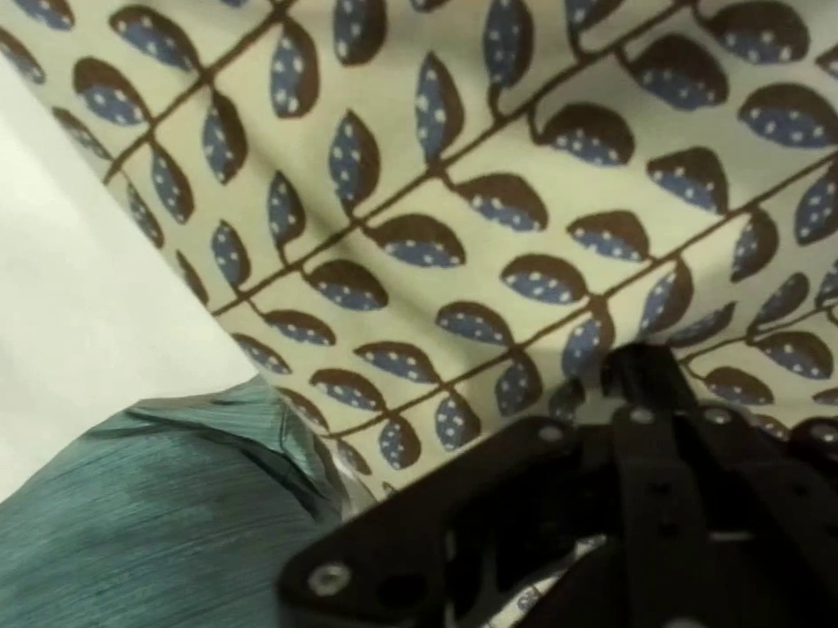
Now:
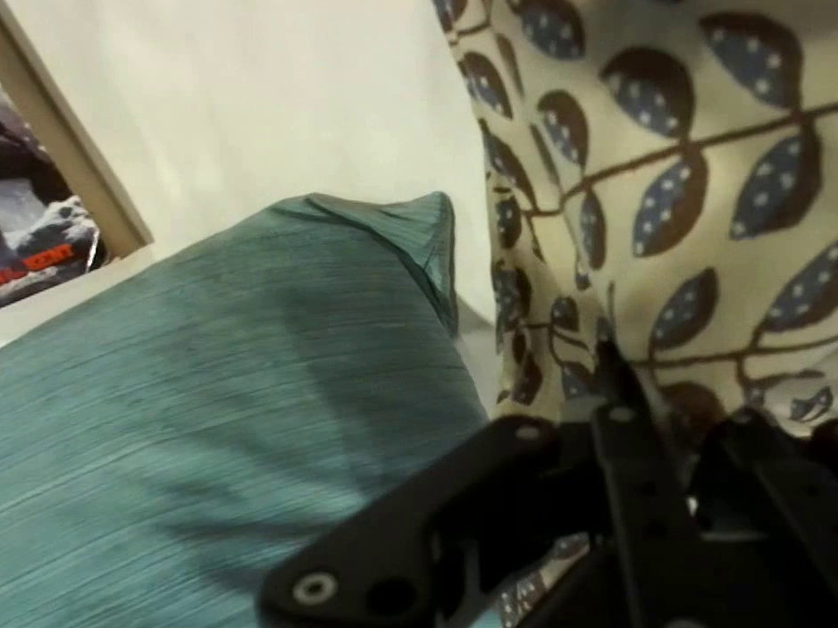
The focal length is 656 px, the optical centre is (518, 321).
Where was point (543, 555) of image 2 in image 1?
on the gripper
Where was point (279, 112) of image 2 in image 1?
[76, 324]
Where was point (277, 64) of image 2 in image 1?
[59, 275]
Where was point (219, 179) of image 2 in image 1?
[34, 414]
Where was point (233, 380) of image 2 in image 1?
out of view
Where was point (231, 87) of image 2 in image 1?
[19, 313]
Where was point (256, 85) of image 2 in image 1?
[44, 303]
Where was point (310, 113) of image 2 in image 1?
[109, 315]
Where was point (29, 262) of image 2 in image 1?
out of view
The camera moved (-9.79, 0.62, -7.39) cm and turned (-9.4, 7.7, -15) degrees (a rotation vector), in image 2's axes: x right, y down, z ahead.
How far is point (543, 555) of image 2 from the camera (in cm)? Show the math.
Same point in image 1: it moves with the camera, so can't triangulate
Depth: about 12.5 cm
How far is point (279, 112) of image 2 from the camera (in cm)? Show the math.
Same point in image 1: (76, 324)
Lens distortion: small
Without the rotation = (76, 324) rotated by (9.4, -7.7, 15) degrees = (-49, 66)
Shift in x = -49 - 279 = -328 px
Pixels from centre = -49 - 518 = -567 px
Depth = (focal length * move right - pixels from centre * move ahead) / shift = (656 * (-9.79) - (-567) * (-7.39)) / (-328) = (-6422.24 - 4190.13) / (-328) = -10612.37 / (-328) = 32.4 cm
